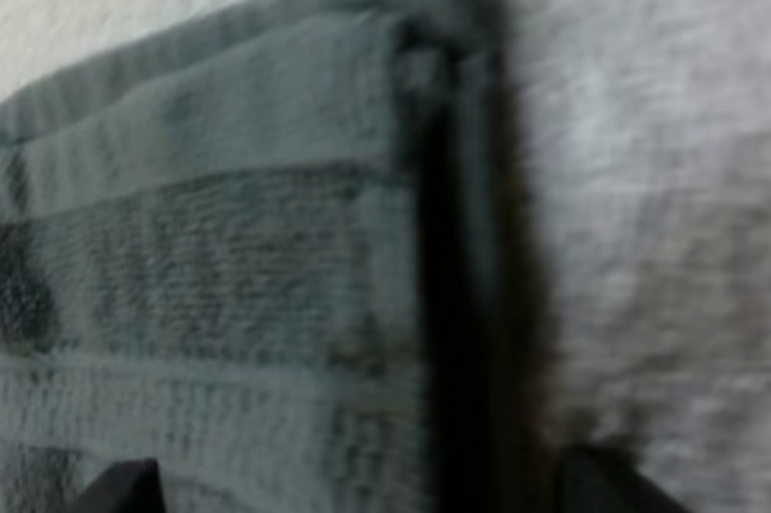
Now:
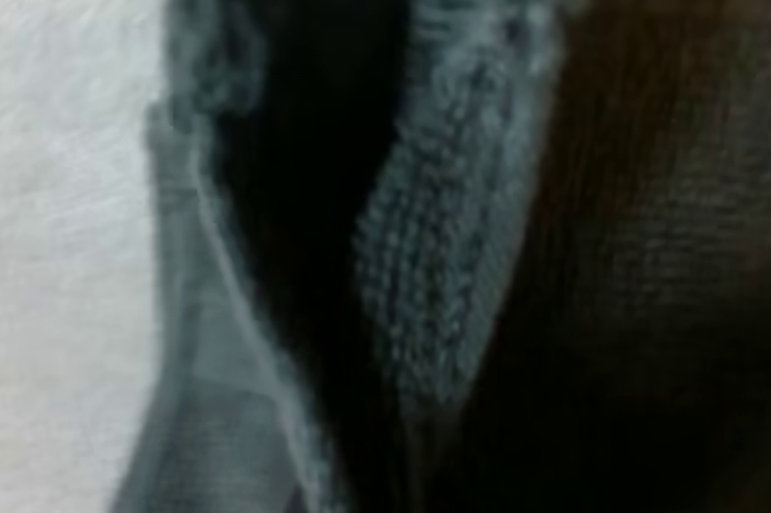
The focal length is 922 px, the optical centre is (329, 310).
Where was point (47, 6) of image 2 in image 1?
out of view
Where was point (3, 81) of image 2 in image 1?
out of view
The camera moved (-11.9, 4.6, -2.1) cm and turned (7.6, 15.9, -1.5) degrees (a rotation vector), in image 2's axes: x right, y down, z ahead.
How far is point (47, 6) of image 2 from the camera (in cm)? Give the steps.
Same point in image 1: out of view, so can't triangulate
Depth ~ 27.3 cm
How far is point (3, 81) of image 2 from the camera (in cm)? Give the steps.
Same point in image 1: out of view, so can't triangulate
Depth ~ 28.7 cm
